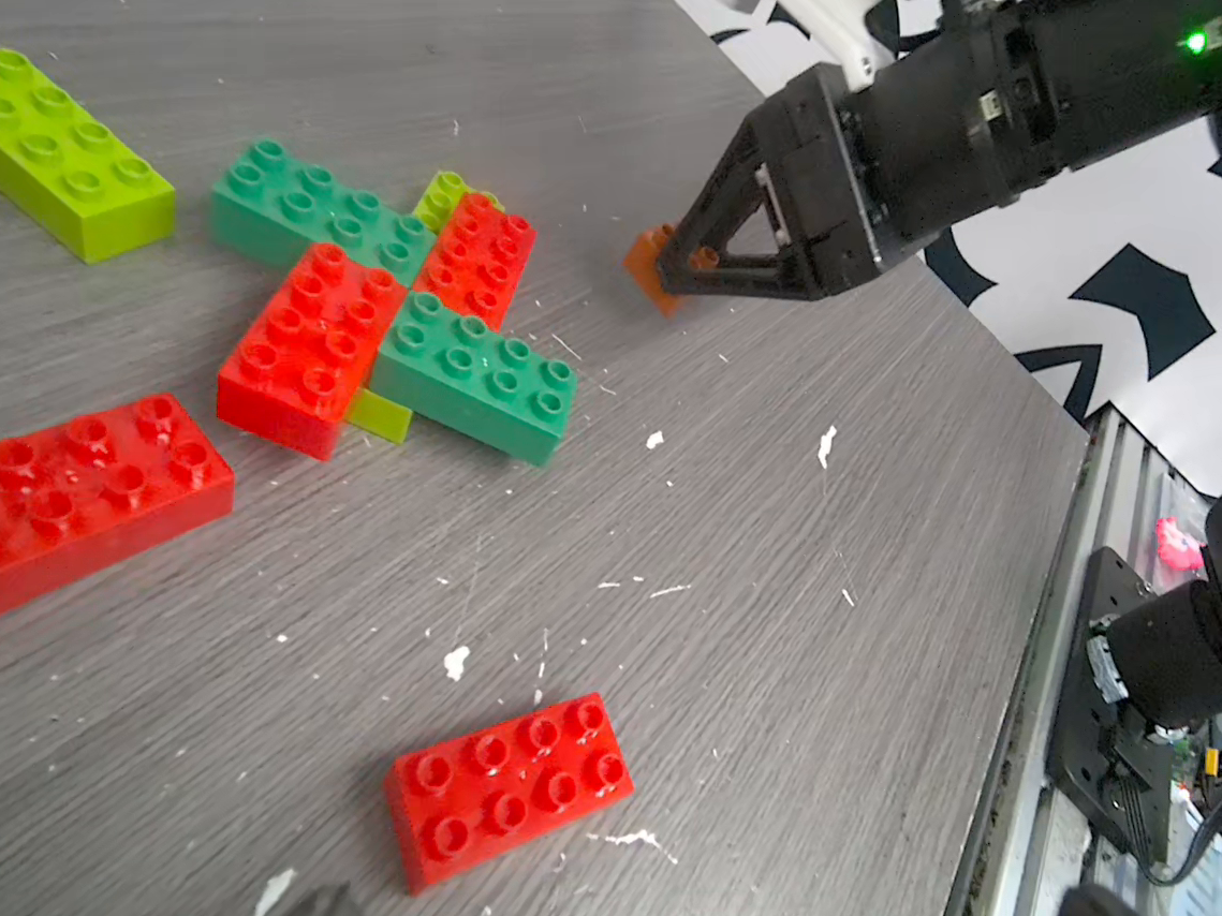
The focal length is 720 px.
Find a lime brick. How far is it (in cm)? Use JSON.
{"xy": [8, 122], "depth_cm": 22.2}
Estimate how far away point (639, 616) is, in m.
0.28
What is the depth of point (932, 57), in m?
0.24
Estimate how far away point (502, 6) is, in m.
0.47
